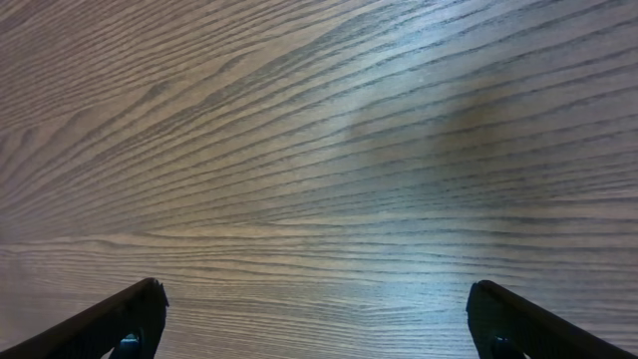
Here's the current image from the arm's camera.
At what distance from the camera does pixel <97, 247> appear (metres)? 0.339 m
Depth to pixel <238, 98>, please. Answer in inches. 8.8 in
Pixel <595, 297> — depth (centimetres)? 18.1 cm
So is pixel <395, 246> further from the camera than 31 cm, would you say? no
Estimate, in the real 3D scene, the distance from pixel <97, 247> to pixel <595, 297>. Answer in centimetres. 42.1 cm
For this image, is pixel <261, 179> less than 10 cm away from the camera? no
